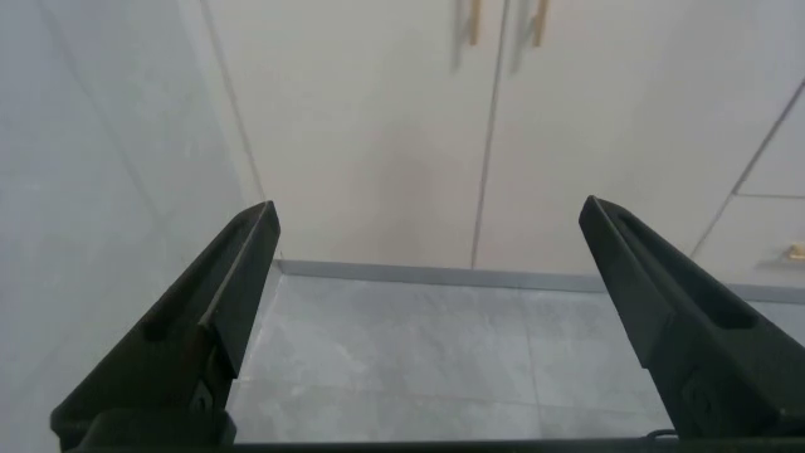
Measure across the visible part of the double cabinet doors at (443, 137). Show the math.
Real span ≈ 81.2 cm
Endpoints: (247, 137), (762, 137)
Span in the image = 762 − 247 = 515 px
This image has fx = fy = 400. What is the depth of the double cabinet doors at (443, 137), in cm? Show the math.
Depth = focal length × real span ÷ span in the image = 400 × 81.2 ÷ 515 = 63.1 cm
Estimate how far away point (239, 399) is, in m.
0.758
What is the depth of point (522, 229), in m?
0.755
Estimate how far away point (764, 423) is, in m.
0.063
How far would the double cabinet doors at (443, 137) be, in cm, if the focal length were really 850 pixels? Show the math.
Depth = focal length × real span ÷ span in the image = 850 × 81.2 ÷ 515 = 134.0 cm
